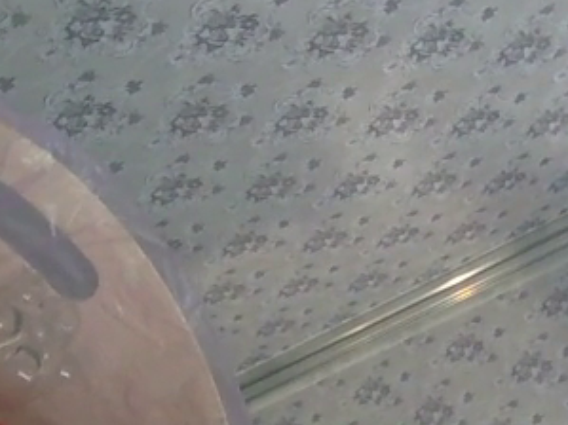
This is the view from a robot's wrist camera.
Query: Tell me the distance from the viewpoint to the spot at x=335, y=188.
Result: ~28.9 in
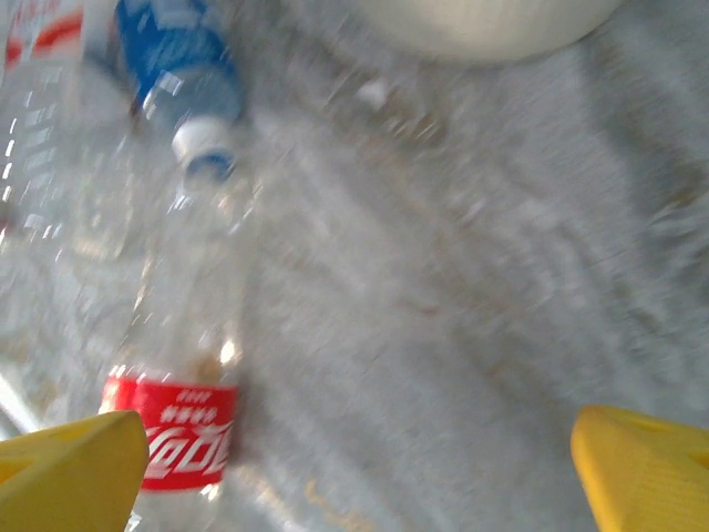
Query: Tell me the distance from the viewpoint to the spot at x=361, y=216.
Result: ~10.5 in
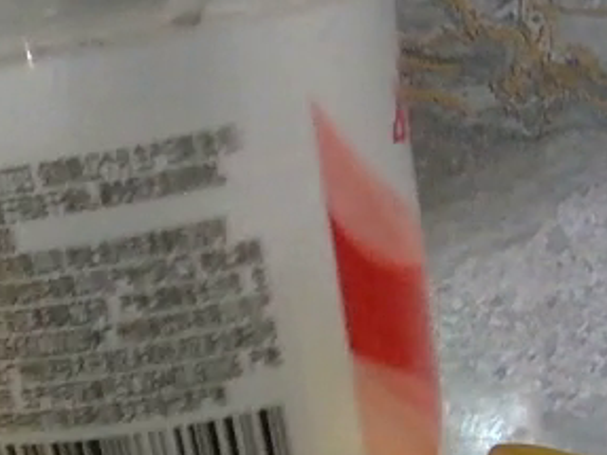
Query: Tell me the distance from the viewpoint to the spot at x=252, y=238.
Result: ~2.8 in
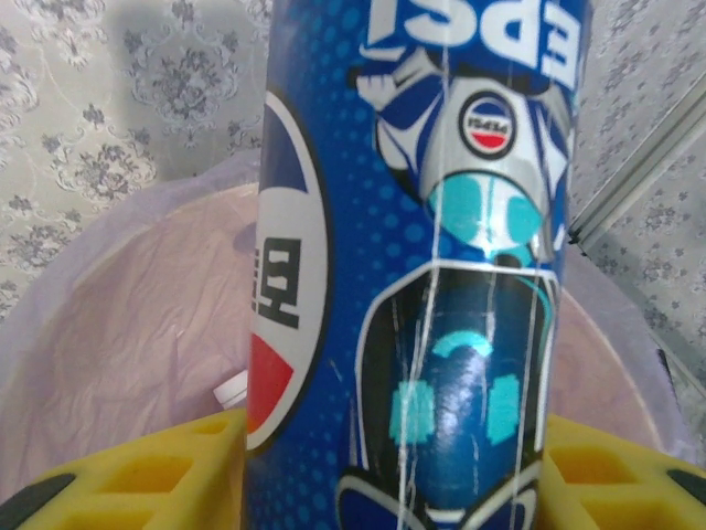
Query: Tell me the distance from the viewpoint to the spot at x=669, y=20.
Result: ~17.5 in
